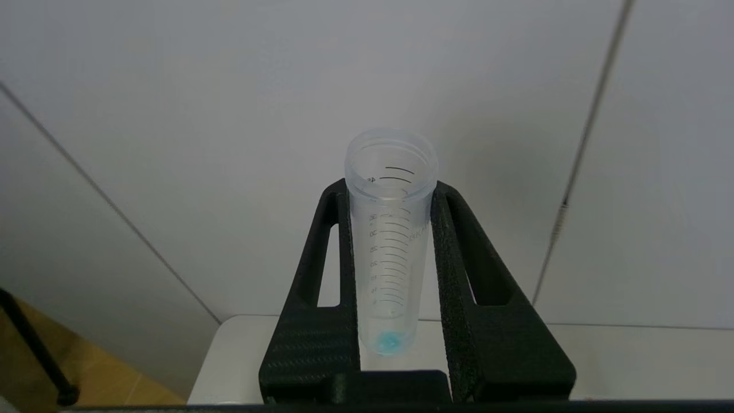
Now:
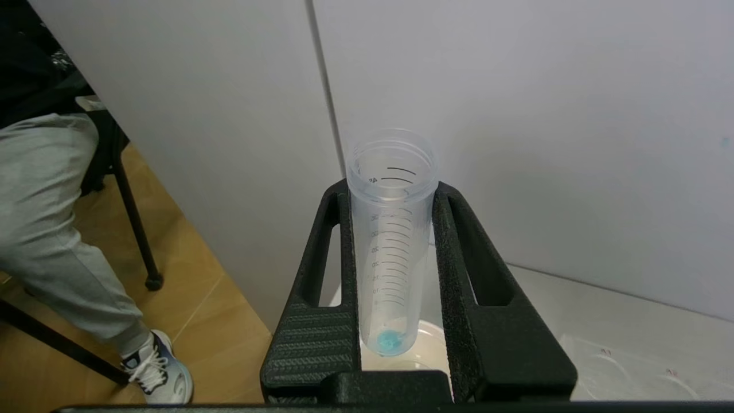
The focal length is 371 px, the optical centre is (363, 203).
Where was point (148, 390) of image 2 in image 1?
out of view
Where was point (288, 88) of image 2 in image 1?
[110, 231]
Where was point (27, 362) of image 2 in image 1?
out of view
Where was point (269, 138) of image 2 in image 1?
[116, 265]
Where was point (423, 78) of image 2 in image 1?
[202, 218]
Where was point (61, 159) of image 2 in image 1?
out of view
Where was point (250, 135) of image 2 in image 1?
[99, 264]
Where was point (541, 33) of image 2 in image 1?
[257, 187]
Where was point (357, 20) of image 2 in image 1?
[136, 189]
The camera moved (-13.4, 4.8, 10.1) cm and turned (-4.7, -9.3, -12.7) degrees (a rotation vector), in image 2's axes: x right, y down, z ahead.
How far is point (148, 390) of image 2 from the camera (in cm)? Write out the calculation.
Same point in image 1: out of view, so can't triangulate
Depth by eye ≈ 102.4 cm
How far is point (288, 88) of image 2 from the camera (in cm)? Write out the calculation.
Same point in image 1: (110, 231)
Lens distortion: small
Corrected for the turn = (110, 231) rotated by (4.7, 9.3, 12.7) degrees = (192, 154)
Parallax in x = 192 - 288 = -96 px
Pixels from centre = 192 - 363 = -171 px
Depth = (focal length · move right - pixels from centre · move ahead) / parallax = (371 · (-13.4) - (-171) · 10.1) / (-96) = (-4971.4 - (-1727.1)) / (-96) = -3244.3 / (-96) = 33.8 cm
